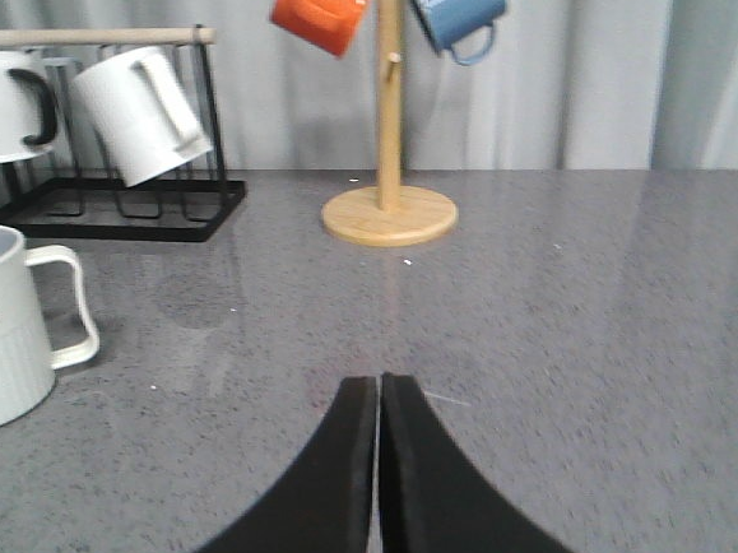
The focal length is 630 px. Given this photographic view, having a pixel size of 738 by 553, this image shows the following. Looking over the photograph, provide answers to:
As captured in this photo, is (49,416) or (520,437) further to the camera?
(49,416)

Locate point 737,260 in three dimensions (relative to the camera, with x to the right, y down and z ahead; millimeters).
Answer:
(305, -13, 520)

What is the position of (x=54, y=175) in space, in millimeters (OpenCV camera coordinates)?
(-360, -116, 728)

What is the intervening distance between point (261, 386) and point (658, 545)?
22.9 cm

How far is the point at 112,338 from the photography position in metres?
0.444

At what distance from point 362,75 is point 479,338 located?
408 millimetres

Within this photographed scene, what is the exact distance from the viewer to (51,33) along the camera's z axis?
0.586m

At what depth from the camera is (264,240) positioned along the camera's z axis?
585mm

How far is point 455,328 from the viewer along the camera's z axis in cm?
44.2

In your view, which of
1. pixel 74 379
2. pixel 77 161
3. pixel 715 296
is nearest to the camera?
pixel 74 379

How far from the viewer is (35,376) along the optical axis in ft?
1.226

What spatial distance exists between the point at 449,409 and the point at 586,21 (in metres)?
0.486

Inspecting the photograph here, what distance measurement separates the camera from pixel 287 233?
23.57 inches

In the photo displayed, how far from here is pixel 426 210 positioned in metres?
0.616

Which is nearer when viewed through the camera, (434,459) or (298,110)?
(434,459)

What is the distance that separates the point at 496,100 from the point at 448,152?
0.082 metres

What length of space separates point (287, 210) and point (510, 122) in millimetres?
284

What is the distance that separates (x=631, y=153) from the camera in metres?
0.718

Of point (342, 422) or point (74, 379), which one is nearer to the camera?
point (342, 422)

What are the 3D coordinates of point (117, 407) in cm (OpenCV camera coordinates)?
(-14.9, 7.7, 37.6)

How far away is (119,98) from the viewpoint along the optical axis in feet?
1.720

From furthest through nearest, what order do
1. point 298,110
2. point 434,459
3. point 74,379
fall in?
point 298,110 → point 74,379 → point 434,459

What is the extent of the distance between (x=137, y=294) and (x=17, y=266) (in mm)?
151
